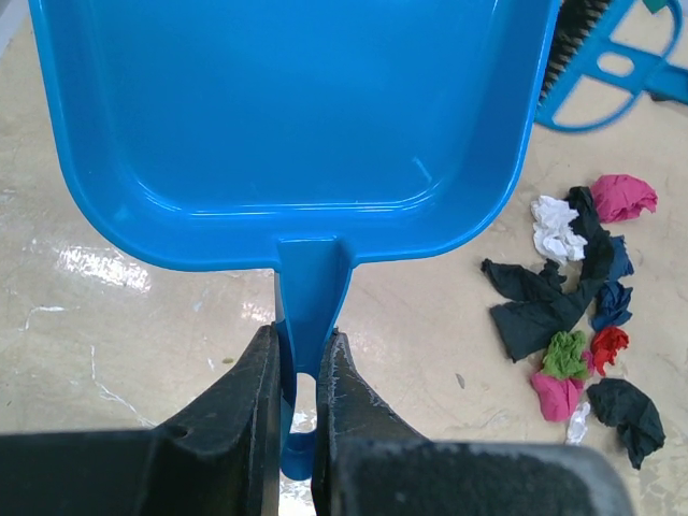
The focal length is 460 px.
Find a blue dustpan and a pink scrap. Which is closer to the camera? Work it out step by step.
Blue dustpan: pixel (291, 134), depth ≈ 12.9 cm
Pink scrap: pixel (624, 194), depth ≈ 47.1 cm
Comparison: 12.9 < 47.1
Closer: blue dustpan
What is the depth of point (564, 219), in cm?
47.4
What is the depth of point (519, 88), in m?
0.122
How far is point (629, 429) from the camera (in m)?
0.445
